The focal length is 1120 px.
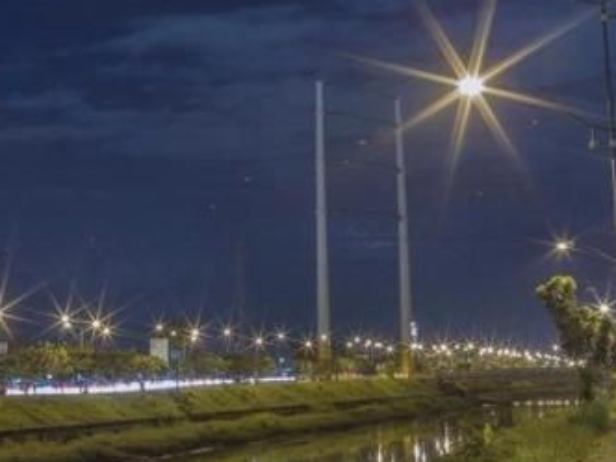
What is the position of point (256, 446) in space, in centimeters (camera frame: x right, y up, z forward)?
(-281, -1170, 6090)

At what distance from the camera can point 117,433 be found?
54.5m

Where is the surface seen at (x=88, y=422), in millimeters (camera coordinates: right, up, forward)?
(-11374, -9886, 57284)

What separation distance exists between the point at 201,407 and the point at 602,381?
1016 inches

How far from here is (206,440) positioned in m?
58.7

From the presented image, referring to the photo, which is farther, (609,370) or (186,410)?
(609,370)

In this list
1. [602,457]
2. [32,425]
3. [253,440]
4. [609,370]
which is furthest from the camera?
[609,370]

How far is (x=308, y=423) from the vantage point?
237 ft

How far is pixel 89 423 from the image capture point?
188 ft

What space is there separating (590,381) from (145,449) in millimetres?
26137

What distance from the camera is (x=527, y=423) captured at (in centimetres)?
4699

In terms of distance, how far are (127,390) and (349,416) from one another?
15906 mm

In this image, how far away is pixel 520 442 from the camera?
32947 millimetres

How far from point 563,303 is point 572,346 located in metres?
2.65

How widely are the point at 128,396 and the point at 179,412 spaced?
336 centimetres

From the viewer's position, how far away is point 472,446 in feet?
101

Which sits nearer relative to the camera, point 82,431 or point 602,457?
point 602,457

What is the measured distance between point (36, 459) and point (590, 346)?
38741 millimetres

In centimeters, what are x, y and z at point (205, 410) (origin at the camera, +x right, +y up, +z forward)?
(-634, -1104, 6847)

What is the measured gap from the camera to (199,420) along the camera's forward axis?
66830 mm

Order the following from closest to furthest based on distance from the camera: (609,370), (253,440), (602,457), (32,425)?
(602,457), (32,425), (253,440), (609,370)

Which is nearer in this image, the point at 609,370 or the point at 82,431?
the point at 82,431

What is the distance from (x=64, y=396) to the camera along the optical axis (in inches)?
2459
